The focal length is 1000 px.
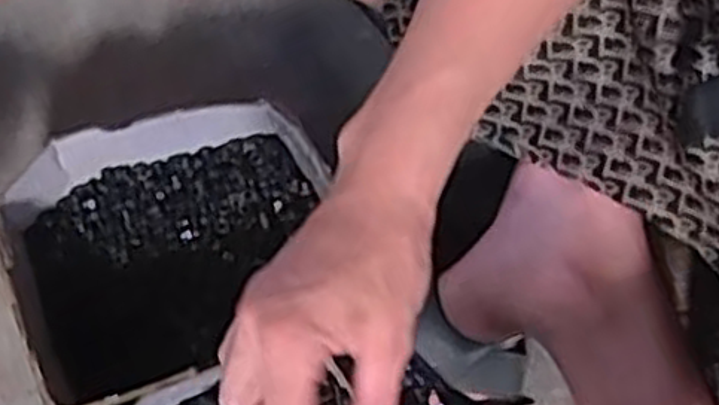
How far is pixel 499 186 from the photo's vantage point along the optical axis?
58.8 centimetres

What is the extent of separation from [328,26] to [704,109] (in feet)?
1.178

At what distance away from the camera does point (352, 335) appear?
0.428m

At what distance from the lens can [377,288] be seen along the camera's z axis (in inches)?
16.63

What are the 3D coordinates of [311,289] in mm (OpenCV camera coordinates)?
(-20, 37, 419)

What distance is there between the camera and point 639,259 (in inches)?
20.59

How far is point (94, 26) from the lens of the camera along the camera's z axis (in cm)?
73.3

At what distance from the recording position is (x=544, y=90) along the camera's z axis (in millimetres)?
537

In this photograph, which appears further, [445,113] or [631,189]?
[631,189]

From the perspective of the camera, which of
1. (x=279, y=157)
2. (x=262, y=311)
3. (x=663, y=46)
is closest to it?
(x=262, y=311)

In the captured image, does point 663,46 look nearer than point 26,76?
Yes

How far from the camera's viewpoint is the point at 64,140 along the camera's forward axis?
24.27 inches

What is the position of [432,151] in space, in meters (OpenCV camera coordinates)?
(0.032, -0.023, 0.440)

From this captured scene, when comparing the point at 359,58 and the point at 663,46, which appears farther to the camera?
the point at 359,58

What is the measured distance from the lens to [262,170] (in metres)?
0.679

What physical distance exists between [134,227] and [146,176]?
3.6cm

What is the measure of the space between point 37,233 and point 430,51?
0.350m

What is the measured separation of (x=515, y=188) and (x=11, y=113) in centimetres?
37.2

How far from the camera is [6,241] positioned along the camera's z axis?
0.601 meters

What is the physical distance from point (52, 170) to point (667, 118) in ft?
1.236

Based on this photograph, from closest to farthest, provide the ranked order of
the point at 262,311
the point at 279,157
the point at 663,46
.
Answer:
the point at 262,311 < the point at 663,46 < the point at 279,157

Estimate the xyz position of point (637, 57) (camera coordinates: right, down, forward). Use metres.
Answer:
(0.135, -0.070, 0.491)

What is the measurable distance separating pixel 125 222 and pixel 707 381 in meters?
0.381
